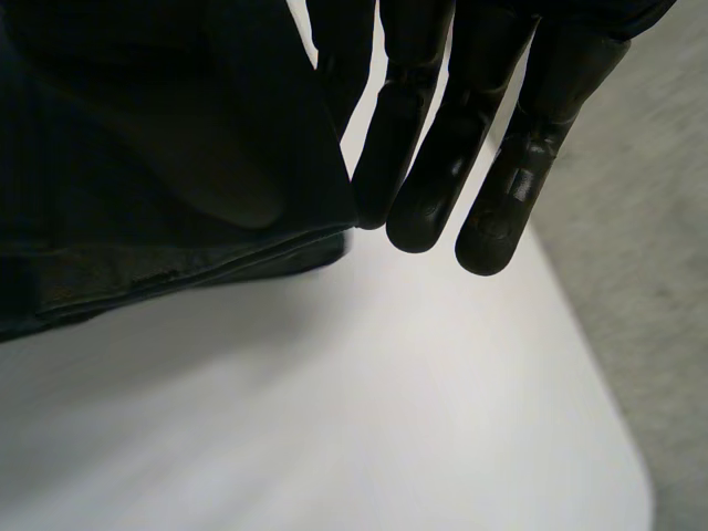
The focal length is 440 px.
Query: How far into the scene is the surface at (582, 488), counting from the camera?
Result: Somewhere near 42.6 cm.
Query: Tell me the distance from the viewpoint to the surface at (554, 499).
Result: I'd say 37.7 cm.
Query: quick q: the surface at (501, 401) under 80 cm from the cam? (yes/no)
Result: yes
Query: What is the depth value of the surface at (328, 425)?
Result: 23.1 cm or so.
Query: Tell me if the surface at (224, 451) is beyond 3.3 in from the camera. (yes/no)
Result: yes
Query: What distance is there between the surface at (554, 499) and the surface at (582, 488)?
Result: approx 7.2 cm
